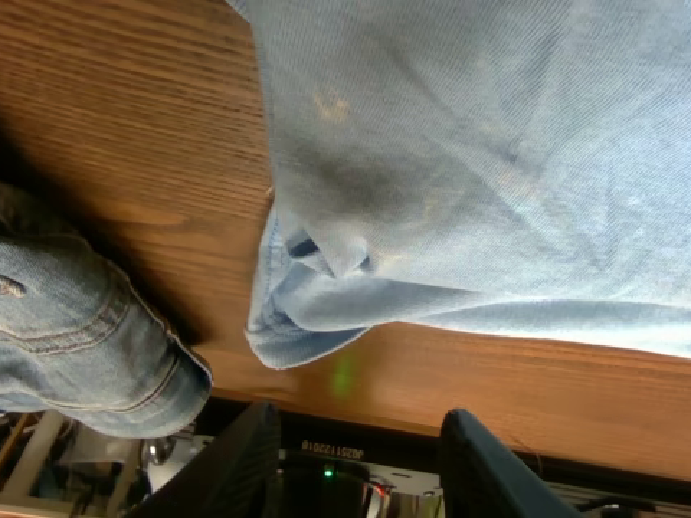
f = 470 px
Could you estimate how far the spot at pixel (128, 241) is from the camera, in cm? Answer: 20.7 centimeters
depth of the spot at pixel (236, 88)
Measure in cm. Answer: 13.9 centimeters
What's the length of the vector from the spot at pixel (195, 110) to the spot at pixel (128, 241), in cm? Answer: 8.6 centimeters
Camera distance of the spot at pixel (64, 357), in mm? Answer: 201 millimeters
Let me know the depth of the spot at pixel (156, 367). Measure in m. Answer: 0.223 meters
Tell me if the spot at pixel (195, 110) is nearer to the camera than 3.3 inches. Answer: No
